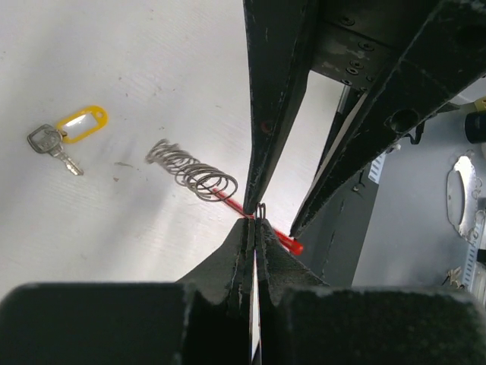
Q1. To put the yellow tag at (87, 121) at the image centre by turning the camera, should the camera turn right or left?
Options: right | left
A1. left

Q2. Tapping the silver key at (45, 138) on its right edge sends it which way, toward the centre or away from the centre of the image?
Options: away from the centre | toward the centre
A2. away from the centre

